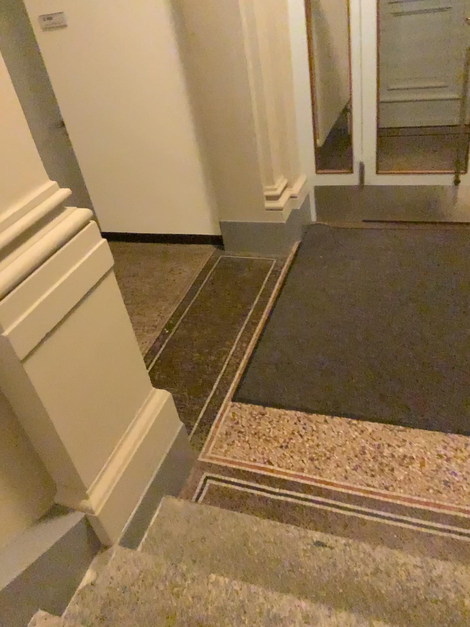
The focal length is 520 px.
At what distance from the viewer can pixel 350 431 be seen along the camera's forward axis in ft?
8.44

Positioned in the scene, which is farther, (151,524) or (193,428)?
(193,428)

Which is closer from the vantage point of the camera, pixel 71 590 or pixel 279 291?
pixel 71 590

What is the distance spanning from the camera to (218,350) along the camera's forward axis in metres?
3.23

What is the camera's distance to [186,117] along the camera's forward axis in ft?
12.3

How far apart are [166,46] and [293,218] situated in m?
1.49

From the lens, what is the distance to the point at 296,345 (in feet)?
10.3

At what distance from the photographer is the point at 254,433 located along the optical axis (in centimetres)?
266

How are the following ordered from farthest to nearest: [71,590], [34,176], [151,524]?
[151,524], [71,590], [34,176]

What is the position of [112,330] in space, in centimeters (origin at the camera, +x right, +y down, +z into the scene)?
(-45, 9, 194)

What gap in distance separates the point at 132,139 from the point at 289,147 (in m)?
1.20

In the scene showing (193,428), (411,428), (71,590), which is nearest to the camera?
(71,590)

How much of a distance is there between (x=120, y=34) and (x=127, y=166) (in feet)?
3.16

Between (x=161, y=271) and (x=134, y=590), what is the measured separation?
8.64 feet

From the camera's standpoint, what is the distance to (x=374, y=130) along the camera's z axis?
3.89 m

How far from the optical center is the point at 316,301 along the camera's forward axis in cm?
348

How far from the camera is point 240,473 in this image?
2.48 m

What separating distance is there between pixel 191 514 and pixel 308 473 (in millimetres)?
583

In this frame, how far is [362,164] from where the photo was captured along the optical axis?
3.95 meters

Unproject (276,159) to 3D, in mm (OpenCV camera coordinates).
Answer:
(319, -1100, 3885)

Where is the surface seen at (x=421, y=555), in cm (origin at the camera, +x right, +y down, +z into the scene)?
(69, 92, 192)

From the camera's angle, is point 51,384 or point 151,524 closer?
point 51,384

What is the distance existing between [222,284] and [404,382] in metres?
1.57
